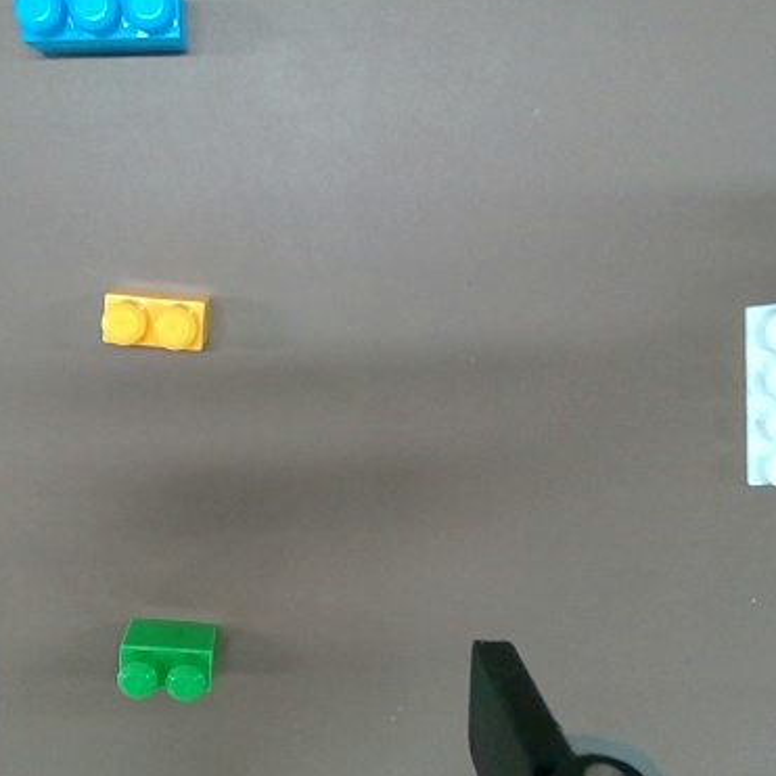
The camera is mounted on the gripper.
(1) Estimate the gripper-frame move that brings the fingertips to the yellow block at (x=139, y=321).
A: left by 81 mm / up by 52 mm / forward by 338 mm B: right by 81 mm / down by 52 mm / forward by 338 mm C: right by 81 mm / up by 52 mm / forward by 338 mm D: left by 81 mm / down by 52 mm / forward by 338 mm
Solution: A: left by 81 mm / up by 52 mm / forward by 338 mm
(2) how far forward must the claw go to be level with the green two-stud brick at (x=166, y=655)
A: 369 mm B: 768 mm
Solution: A: 369 mm
(3) What's the horizontal offset of the green two-stud brick at (x=166, y=655) from the tool tip in this view?
A: right by 72 mm B: left by 72 mm
Solution: B: left by 72 mm
